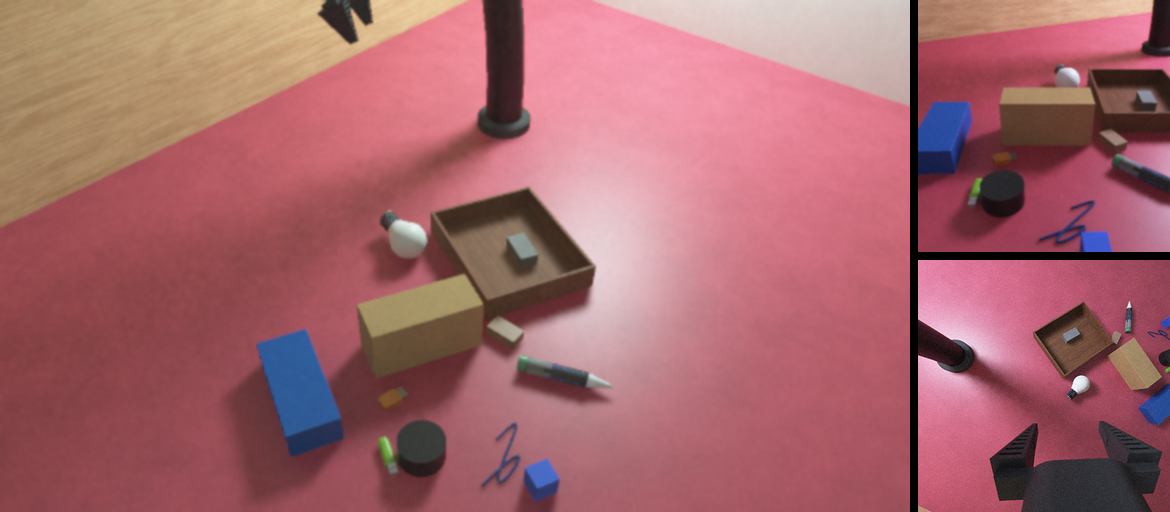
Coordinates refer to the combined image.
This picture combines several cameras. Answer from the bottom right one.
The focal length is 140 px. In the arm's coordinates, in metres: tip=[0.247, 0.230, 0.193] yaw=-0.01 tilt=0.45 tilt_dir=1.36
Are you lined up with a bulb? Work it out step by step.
Bulb: pixel (1078, 387)
Spot straight below the gripper: (1051, 409)
Offset right in the image: about 0.074 m
Offset up in the image: about 0.060 m
Image right, in the arm's axes = (cos(yaw), sin(yaw)) = (cos(-0.01), sin(-0.01)) = (1.000, -0.010)
Image up, in the arm's axes = (-sin(yaw), cos(yaw)) = (0.010, 1.000)
Move = offset right * image right + offset up * image up = 0.074 * (1.000, -0.010) + 0.060 * (0.010, 1.000) = (0.075, 0.059) m
Target = tip + move = (0.247, 0.230) + (0.075, 0.059) = (0.322, 0.289) m
Length of the move = sqrt(0.075^2 + 0.059^2) = 0.095 m
Lined up (within 0.02 m)? 0.095 >= 0.02, so no
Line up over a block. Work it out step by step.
Block: pixel (1070, 335)
Spot straight below the gripper: (1051, 409)
Offset right in the image: about 0.063 m
Offset up in the image: about 0.219 m
Image right, in the arm's axes = (cos(yaw), sin(yaw)) = (cos(-0.01), sin(-0.01)) = (1.000, -0.010)
Image up, in the arm's axes = (-sin(yaw), cos(yaw)) = (0.010, 1.000)
Move = offset right * image right + offset up * image up = 0.063 * (1.000, -0.010) + 0.219 * (0.010, 1.000) = (0.065, 0.218) m
Target = tip + move = (0.247, 0.230) + (0.065, 0.218) = (0.312, 0.448) m
Length of the move = sqrt(0.065^2 + 0.218^2) = 0.227 m
Lined up before moving (within 0.02 m)? 0.227 >= 0.02, so no
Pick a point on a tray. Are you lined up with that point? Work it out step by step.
Tray: pixel (1076, 347)
Spot straight below the gripper: (1051, 409)
Offset right in the image: about 0.083 m
Offset up in the image: about 0.190 m
Image right, in the arm's axes = (cos(yaw), sin(yaw)) = (cos(-0.01), sin(-0.01)) = (1.000, -0.010)
Image up, in the arm's axes = (-sin(yaw), cos(yaw)) = (0.010, 1.000)
Move = offset right * image right + offset up * image up = 0.083 * (1.000, -0.010) + 0.190 * (0.010, 1.000) = (0.085, 0.189) m
Target = tip + move = (0.247, 0.230) + (0.085, 0.189) = (0.332, 0.419) m
Length of the move = sqrt(0.085^2 + 0.189^2) = 0.207 m
Lined up (within 0.02 m)? 0.207 >= 0.02, so no
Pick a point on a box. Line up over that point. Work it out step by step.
Box: pixel (1135, 366)
Spot straight below the gripper: (1051, 409)
Offset right in the image: about 0.226 m
Offset up in the image: about 0.112 m
Image right, in the arm's axes = (cos(yaw), sin(yaw)) = (cos(-0.01), sin(-0.01)) = (1.000, -0.010)
Image up, in the arm's axes = (-sin(yaw), cos(yaw)) = (0.010, 1.000)
Move = offset right * image right + offset up * image up = 0.226 * (1.000, -0.010) + 0.112 * (0.010, 1.000) = (0.227, 0.110) m
Target = tip + move = (0.247, 0.230) + (0.227, 0.110) = (0.474, 0.340) m
Length of the move = sqrt(0.227^2 + 0.110^2) = 0.252 m
Lined up before moving (within 0.02 m)? 0.252 >= 0.02, so no
